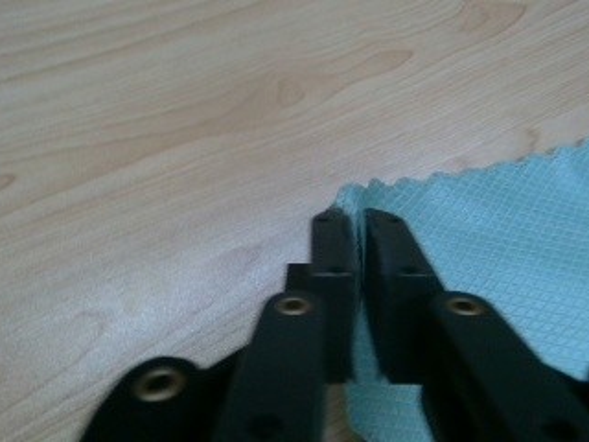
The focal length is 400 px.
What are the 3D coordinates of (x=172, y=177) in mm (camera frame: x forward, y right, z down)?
(146, -44, -15)

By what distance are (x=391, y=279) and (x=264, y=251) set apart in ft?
0.21

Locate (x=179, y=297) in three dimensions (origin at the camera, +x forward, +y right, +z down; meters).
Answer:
(0.126, -0.036, 0.024)

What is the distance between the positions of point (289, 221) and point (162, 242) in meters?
0.04

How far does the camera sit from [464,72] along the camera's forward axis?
0.547 ft

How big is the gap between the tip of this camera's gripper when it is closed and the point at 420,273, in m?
0.04

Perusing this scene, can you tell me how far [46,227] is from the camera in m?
0.14

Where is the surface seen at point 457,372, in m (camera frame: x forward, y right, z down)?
(0.058, 0.024, 0.023)

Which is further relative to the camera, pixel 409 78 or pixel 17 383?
pixel 409 78

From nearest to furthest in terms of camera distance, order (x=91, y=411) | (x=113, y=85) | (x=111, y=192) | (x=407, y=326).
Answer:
(x=407, y=326) < (x=91, y=411) < (x=111, y=192) < (x=113, y=85)

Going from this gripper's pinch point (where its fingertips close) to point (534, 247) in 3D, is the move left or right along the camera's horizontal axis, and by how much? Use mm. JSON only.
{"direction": "right", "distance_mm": 57}

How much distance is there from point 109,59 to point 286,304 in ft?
0.49

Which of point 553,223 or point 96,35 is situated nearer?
point 553,223

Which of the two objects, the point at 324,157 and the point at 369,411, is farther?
the point at 324,157

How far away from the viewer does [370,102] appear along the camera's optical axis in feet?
0.53

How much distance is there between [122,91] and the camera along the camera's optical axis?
0.538 ft

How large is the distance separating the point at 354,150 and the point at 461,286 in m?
0.07

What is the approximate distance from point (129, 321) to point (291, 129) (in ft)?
0.29

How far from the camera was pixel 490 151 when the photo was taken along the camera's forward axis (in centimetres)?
14.8

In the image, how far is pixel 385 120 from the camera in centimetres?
15.6

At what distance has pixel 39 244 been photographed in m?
0.14

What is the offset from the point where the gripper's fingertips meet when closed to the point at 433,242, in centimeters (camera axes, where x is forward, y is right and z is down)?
(0.6, 2.7, -0.1)

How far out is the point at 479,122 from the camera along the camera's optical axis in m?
0.15

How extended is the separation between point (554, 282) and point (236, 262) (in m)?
0.10

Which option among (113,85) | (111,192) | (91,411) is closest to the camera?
(91,411)

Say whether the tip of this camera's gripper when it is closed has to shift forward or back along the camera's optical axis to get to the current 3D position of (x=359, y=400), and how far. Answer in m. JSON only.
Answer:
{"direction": "back", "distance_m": 0.021}

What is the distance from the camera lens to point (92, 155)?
0.15 m
